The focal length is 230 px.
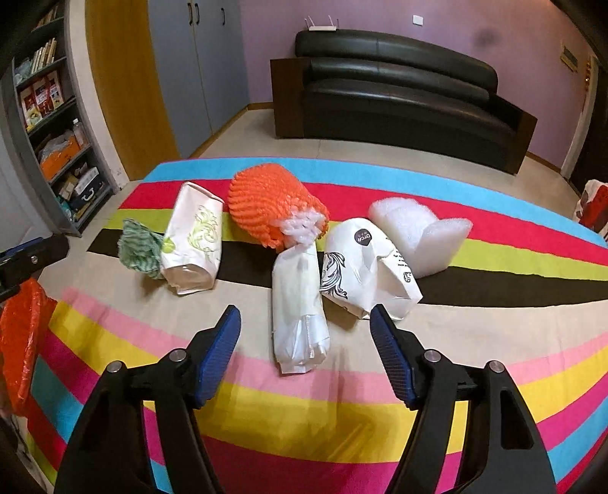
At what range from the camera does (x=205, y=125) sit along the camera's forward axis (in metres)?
1.262

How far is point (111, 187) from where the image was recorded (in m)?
1.093

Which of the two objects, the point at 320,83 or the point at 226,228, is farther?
the point at 320,83

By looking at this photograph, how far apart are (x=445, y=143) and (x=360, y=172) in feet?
4.395

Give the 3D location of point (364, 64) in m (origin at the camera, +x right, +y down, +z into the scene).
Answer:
(0.420, -1.331, 1.242)

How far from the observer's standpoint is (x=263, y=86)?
5.724 feet

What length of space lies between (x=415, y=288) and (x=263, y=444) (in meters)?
0.153

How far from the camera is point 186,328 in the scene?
167 mm

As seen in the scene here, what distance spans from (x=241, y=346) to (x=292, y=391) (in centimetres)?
5.1

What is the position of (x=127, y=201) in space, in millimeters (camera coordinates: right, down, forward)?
(-284, -78, 289)

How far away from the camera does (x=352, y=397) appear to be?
0.135m

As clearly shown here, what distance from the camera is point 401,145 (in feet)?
4.214

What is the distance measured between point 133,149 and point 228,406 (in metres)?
1.511

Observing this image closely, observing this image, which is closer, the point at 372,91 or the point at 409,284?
the point at 409,284

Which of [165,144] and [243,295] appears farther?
[165,144]

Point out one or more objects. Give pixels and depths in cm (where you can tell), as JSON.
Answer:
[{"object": "rolled white plastic bag", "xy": [294, 281], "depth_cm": 15.7}, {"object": "green crumpled wad", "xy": [138, 246], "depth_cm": 15.0}, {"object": "striped tablecloth", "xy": [342, 414], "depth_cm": 12.8}, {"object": "orange foam net", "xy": [269, 205]}]

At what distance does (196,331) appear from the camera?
0.547ft

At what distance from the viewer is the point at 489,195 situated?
0.280 metres
